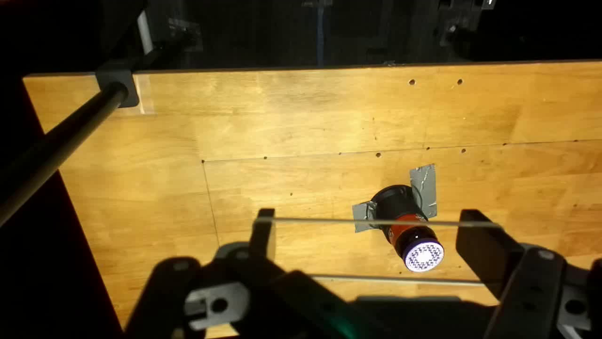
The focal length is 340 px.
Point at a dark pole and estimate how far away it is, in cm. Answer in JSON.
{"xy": [26, 174], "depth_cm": 26.9}
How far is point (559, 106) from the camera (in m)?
0.600
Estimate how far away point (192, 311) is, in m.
0.102
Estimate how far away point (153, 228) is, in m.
0.630
